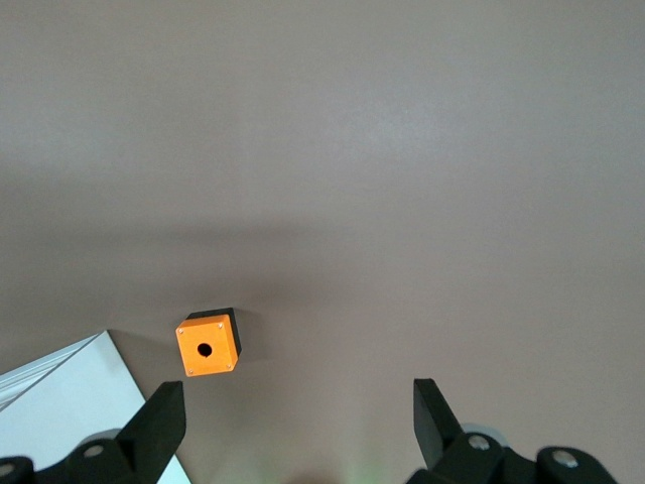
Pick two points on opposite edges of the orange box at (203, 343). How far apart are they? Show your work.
Real span: about 8.8 cm
Edge pixels: (180, 348), (238, 336)
Span in pixels = sqrt((238 - 180)^2 + (348 - 336)^2) = 59 px
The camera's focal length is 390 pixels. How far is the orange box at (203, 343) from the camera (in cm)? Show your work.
Depth = focal length * real span / span in pixels = 390 * 8.8 / 59 = 58.2 cm
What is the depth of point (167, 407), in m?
0.133
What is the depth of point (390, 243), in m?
0.606
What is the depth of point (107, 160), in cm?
58.5
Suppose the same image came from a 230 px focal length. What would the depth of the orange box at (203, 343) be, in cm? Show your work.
Depth = focal length * real span / span in pixels = 230 * 8.8 / 59 = 34.3 cm
